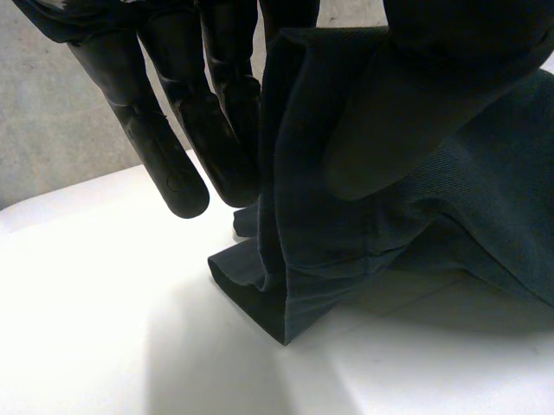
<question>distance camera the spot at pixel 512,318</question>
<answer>0.201 meters.</answer>
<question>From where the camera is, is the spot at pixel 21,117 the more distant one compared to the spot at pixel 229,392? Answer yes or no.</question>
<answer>Yes.</answer>
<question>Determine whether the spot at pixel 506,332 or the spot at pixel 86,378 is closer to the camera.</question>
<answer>The spot at pixel 506,332.</answer>
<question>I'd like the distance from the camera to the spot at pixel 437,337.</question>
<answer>0.200 meters.</answer>
